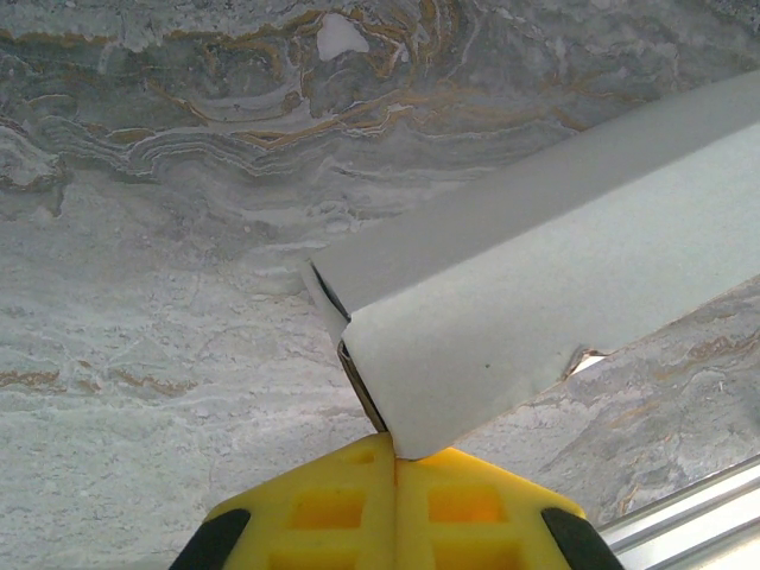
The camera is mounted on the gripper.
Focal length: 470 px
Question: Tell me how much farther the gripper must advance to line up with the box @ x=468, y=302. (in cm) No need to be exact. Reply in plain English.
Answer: 1cm forward.

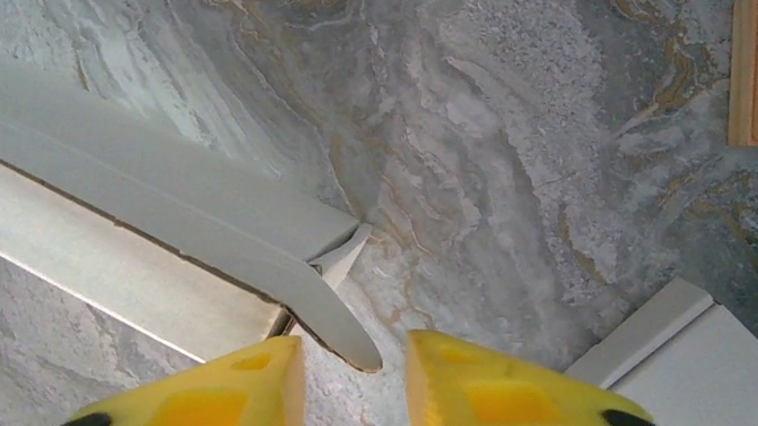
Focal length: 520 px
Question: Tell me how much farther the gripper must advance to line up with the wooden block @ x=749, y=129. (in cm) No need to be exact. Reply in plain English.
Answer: 12cm forward.

